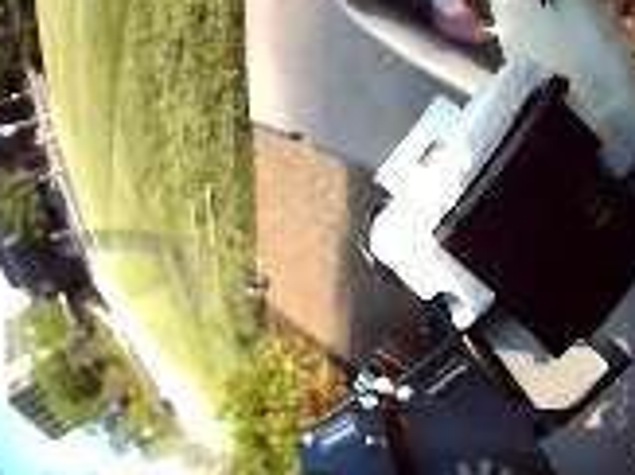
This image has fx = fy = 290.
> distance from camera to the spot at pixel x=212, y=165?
About 1.75 metres
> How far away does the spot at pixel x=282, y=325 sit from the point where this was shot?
About 2.21 metres
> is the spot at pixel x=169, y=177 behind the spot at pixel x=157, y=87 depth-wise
Yes
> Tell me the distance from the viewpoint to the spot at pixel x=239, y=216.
About 1.83 metres
